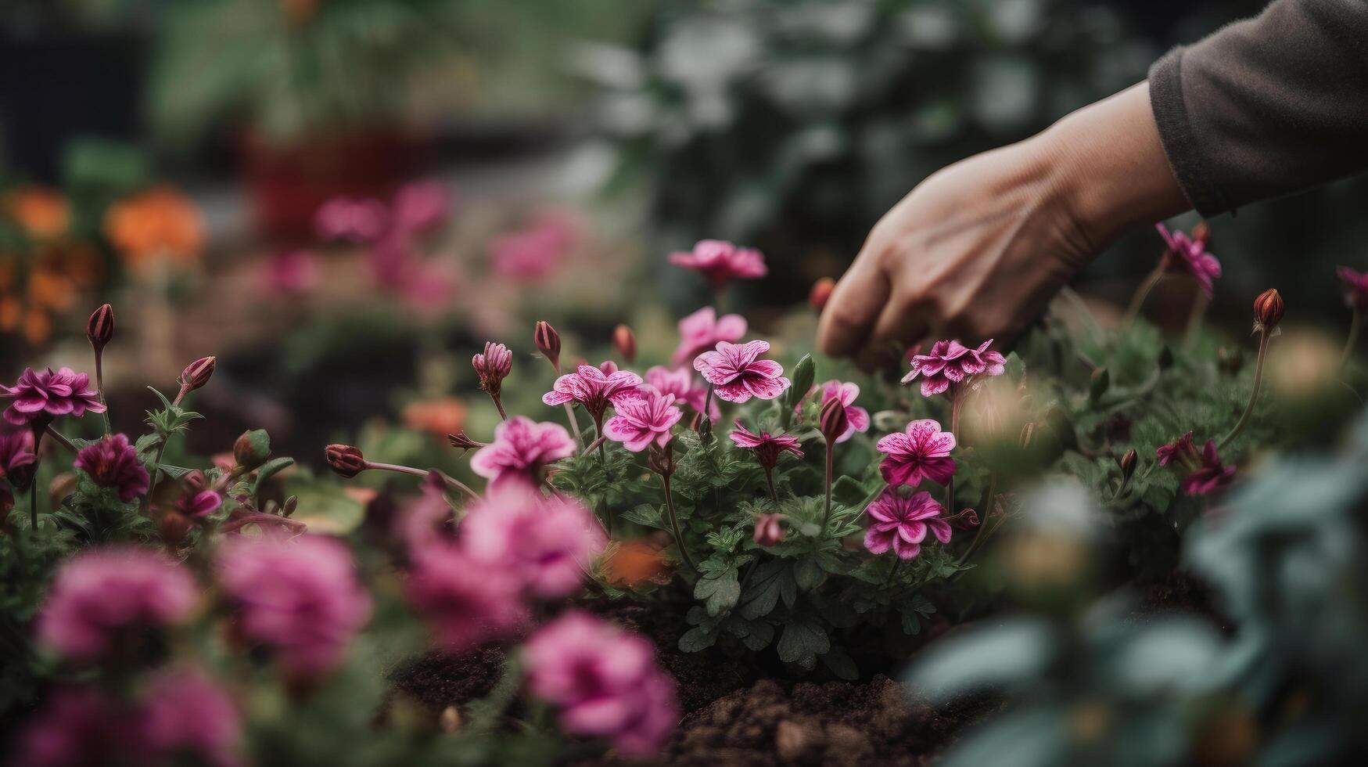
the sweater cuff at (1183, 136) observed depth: 63.3 cm
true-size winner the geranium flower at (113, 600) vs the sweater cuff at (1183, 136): the sweater cuff
